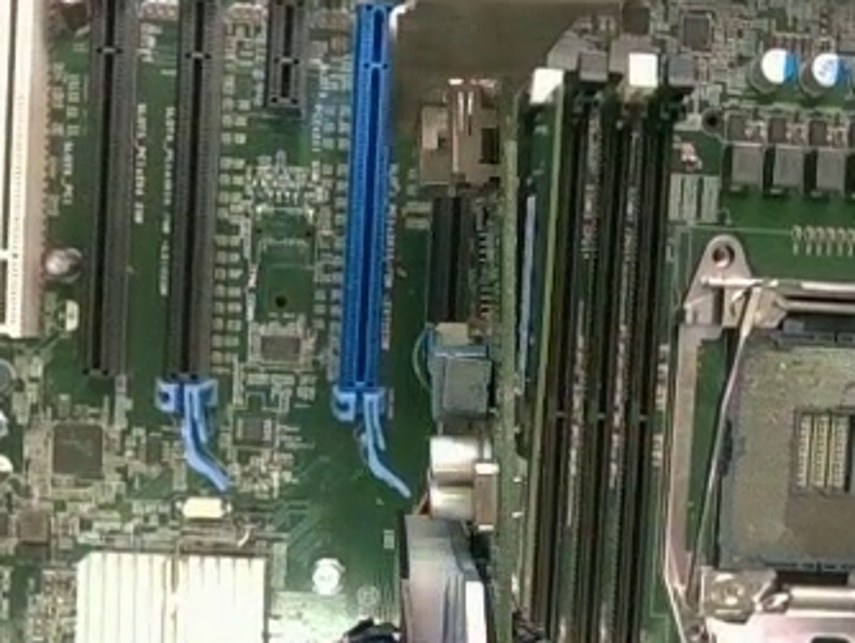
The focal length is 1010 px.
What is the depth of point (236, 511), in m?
0.24
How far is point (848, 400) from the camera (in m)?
0.25
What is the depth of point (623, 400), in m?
0.25
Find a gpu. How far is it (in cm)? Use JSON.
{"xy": [441, 626], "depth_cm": 13.7}
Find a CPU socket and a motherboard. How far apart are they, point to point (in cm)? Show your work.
CPU socket: pixel (823, 441), depth ≈ 24.8 cm
Motherboard: pixel (264, 367), depth ≈ 24.3 cm
Gap in the image plane ≈ 13.8 cm
Depth gap = 24.8 - 24.3 = 0.5 cm
Straight-line distance = √(gap in the image plane² + depth gap²) = √(13.8² + 0.5²) = 13.8 cm
